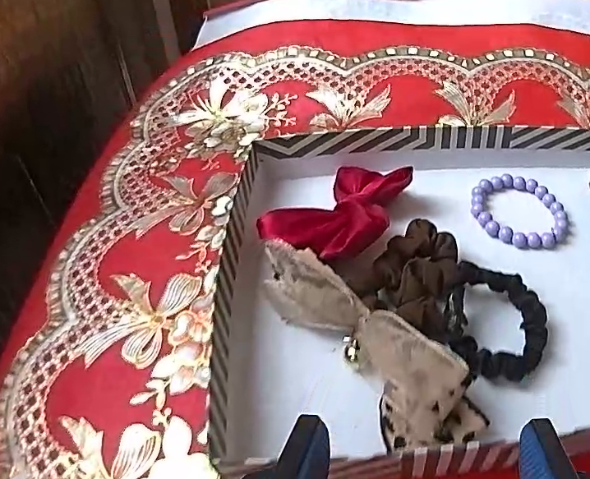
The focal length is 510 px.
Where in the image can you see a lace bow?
(380, 342)

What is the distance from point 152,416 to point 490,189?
0.257 m

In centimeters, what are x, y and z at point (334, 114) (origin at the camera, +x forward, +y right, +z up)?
(42.0, 3.0, 10.5)

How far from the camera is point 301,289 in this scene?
0.249 m

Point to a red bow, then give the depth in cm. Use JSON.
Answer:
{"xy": [338, 223], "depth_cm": 29.0}

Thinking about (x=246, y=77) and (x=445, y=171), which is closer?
(x=445, y=171)

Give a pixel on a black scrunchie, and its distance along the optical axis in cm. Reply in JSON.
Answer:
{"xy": [503, 325], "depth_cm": 25.2}

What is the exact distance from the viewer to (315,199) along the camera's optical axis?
1.137ft

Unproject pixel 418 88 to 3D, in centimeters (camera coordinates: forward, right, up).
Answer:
(41.5, 10.0, 13.2)

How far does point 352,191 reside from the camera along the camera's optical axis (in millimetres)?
327

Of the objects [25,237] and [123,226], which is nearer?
[123,226]

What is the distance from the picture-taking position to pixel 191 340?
0.920 feet

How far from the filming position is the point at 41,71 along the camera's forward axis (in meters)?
0.505

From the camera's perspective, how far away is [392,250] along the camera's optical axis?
0.897 ft

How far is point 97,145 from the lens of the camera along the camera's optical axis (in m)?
0.635

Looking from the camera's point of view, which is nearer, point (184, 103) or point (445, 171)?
point (445, 171)

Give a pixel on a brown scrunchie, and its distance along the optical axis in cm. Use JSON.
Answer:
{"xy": [417, 268], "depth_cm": 26.2}

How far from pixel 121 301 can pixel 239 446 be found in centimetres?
13.9

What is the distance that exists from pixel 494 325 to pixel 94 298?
248 mm

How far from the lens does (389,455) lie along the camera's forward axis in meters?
0.175

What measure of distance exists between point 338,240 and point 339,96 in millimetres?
191

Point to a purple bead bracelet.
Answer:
(519, 210)
